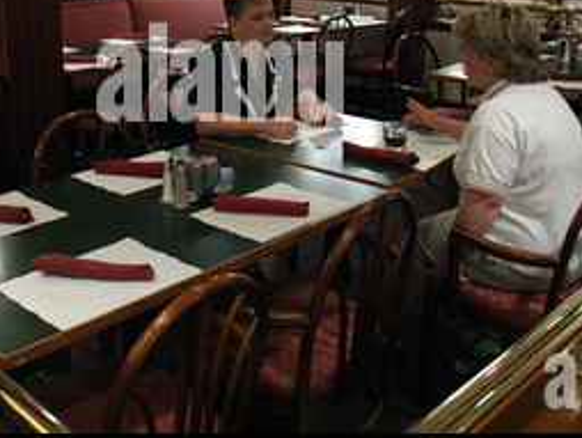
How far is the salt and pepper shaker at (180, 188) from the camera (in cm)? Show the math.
Edge pixels: (181, 160), (181, 209)
True span ~ 14.3 cm
Apparent span = 209 - 160 = 49 px
Focal length ~ 830 px
Depth = focal length * true span / apparent span = 830 * 14.3 / 49 = 242.2 cm
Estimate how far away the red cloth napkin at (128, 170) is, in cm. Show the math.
Edge pixels: (93, 167), (163, 170)
True span ~ 23.5 cm
Apparent span = sqrt((163 - 93)**2 + (170 - 167)**2) = 70 px
Depth = focal length * true span / apparent span = 830 * 23.5 / 70 = 278.6 cm
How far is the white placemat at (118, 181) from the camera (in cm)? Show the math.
Edge pixels: (75, 178), (170, 153)
True span ~ 31.5 cm
Apparent span = sqrt((170 - 75)**2 + (178 - 153)**2) = 98 px
Depth = focal length * true span / apparent span = 830 * 31.5 / 98 = 266.8 cm
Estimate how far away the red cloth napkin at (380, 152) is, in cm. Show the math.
Edge pixels: (342, 148), (418, 160)
True span ~ 26.4 cm
Apparent span = sqrt((418 - 342)**2 + (160 - 148)**2) = 77 px
Depth = focal length * true span / apparent span = 830 * 26.4 / 77 = 284.6 cm
